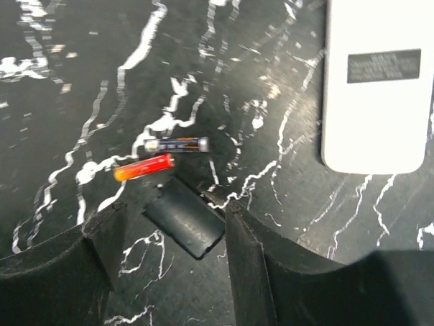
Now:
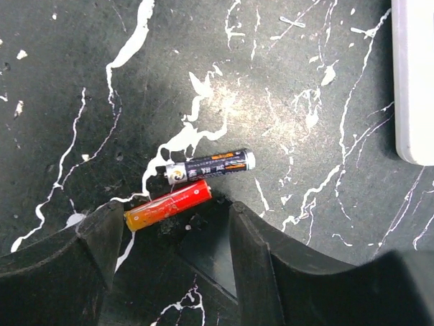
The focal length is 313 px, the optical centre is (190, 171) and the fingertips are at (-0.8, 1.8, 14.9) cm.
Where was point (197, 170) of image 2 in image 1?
[166, 145]
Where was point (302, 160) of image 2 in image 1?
[247, 151]
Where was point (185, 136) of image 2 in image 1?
[164, 121]
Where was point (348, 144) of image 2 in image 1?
[285, 145]
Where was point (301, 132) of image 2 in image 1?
[248, 131]
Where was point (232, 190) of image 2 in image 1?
[192, 165]
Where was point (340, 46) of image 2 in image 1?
[285, 70]
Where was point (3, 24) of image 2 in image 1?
[66, 35]
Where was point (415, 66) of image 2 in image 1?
[331, 92]
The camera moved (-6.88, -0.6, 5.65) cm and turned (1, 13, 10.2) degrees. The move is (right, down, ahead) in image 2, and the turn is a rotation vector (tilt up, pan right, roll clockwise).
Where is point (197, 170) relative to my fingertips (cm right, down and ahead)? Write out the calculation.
Match in image 1: (166, 145)
Lens distortion: small
Without the rotation = (166, 145) rotated by (-1, -13, -10.2) degrees = (88, 161)
Shift in x = 88 − 197 = -109 px
Pixels from centre = 88 − 190 = -102 px
Depth = (focal length × move right − pixels from centre × move ahead) / shift = (313 × (-6.88) − (-102) × 5.65) / (-109) = (-2153.44 − (-576.3)) / (-109) = -1577.14 / (-109) = 14.5 cm
Right of the camera = (x − centre x) × depth / focal length = (197 − 190) × 14.5 / 313 = 0.3 cm
Down from the camera = (y − centre y) × depth / focal length = (170 − 171) × 14.5 / 313 = 0.0 cm
Offset = (right, down, depth) − fingertips = (0.3, 0.0, 14.5) − (-0.8, 1.8, 14.9) = (1.1, -1.8, -0.4) cm
Would the fingertips close on that exact spot? maybe
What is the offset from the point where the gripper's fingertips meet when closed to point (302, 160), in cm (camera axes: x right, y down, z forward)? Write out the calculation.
Match in image 1: (247, 151)
Lens distortion: small
Without the rotation = (247, 151) rotated by (-1, -13, -10.2) degrees = (172, 153)
Shift in x = 172 − 302 = -130 px
Pixels from centre = 172 − 190 = -18 px
Depth = (focal length × move right − pixels from centre × move ahead) / shift = (313 × (-6.88) − (-18) × 5.65) / (-130) = (-2153.44 − (-101.7)) / (-130) = -2051.74 / (-130) = 15.8 cm
Right of the camera = (x − centre x) × depth / focal length = (302 − 190) × 15.8 / 313 = 5.7 cm
Down from the camera = (y − centre y) × depth / focal length = (160 − 171) × 15.8 / 313 = -0.6 cm
Offset = (right, down, depth) − fingertips = (5.7, -0.6, 15.8) − (-0.8, 1.8, 14.9) = (6.5, -2.4, 0.9) cm
Would the fingertips close on that exact spot? no
